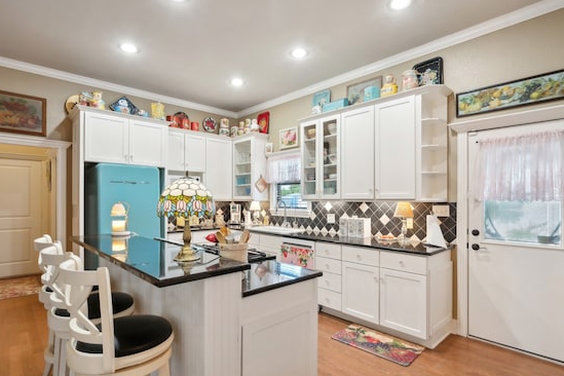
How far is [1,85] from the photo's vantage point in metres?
3.59

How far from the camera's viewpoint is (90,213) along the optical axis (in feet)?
12.2

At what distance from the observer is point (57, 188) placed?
396cm

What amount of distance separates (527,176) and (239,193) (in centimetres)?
388

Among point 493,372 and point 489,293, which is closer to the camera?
point 493,372

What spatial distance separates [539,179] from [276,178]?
3.20m

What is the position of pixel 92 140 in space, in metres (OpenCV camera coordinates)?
(-2.30, -0.58, 3.72)

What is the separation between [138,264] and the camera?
1.55m

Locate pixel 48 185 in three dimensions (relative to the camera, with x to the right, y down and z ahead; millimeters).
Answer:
(-4304, -41, 5615)

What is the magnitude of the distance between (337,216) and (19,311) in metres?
4.11

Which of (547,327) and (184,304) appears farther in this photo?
(547,327)

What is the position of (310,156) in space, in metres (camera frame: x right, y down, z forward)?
(0.39, -0.42, 4.16)

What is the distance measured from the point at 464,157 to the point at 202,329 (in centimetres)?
283

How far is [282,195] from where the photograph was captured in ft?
16.1

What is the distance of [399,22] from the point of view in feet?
9.26

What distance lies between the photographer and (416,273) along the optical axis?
2713mm

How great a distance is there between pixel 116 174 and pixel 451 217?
12.6ft

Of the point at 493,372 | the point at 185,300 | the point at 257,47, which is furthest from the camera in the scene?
the point at 257,47

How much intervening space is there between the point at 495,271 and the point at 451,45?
225cm

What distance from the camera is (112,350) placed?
1.24 metres

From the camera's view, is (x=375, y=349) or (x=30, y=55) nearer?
(x=375, y=349)

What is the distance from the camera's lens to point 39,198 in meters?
5.63

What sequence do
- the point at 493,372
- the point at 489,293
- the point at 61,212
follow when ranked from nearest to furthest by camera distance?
the point at 493,372 → the point at 489,293 → the point at 61,212
